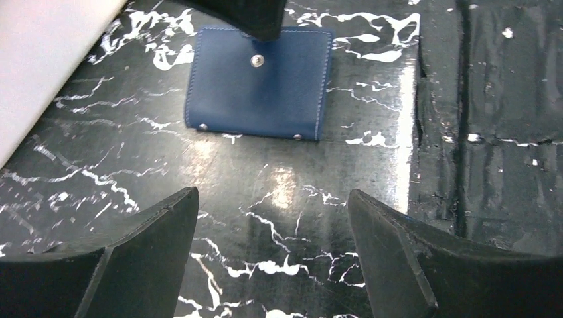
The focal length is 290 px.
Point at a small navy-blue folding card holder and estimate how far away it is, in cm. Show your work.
Location: (257, 91)
Endpoints: (191, 72), (326, 85)
Apparent span = √((326 - 191)² + (85 - 72)²) = 136 px
Actual span ≈ 10.3 cm
Distance = focal length × actual span / apparent span = 290 × 10.3 / 136 = 22.0 cm
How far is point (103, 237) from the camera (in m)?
0.085
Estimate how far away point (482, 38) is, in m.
0.201
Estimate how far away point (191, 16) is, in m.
0.252
